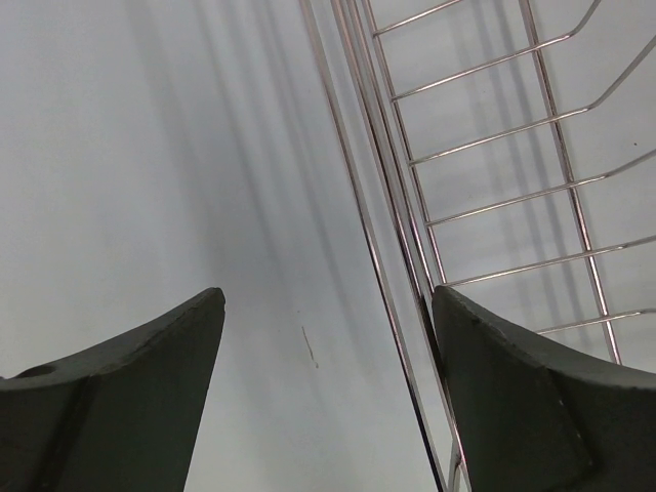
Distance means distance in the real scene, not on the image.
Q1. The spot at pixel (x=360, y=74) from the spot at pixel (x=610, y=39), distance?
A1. 4.5 in.

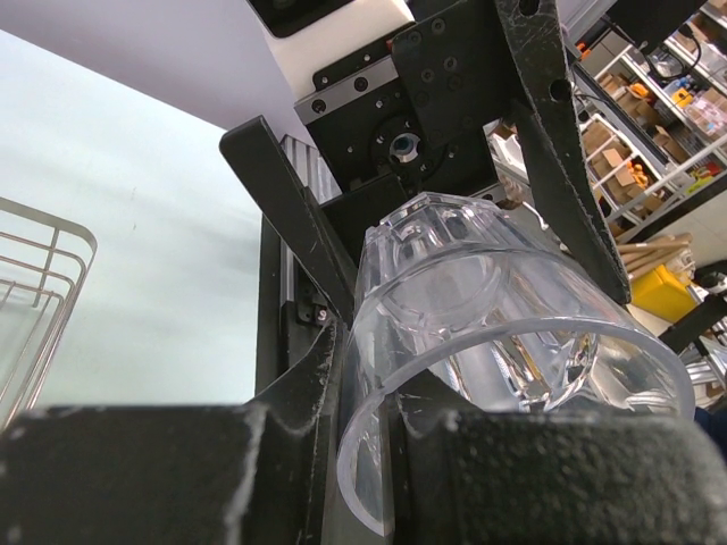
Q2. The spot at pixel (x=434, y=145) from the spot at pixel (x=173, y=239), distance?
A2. 17.9 in.

